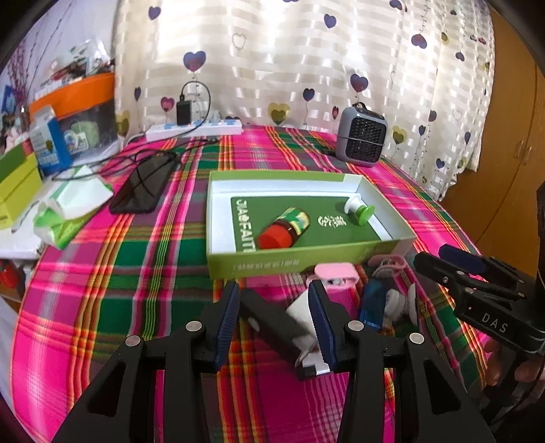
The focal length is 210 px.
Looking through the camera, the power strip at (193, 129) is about 45 centimeters away.
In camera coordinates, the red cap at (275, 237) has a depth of 19 centimeters.
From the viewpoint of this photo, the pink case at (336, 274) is 18 centimeters away.
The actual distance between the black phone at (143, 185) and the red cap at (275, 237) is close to 22 centimeters.
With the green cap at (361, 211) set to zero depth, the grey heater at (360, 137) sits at 14 centimeters.
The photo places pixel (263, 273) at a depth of 19 centimeters.
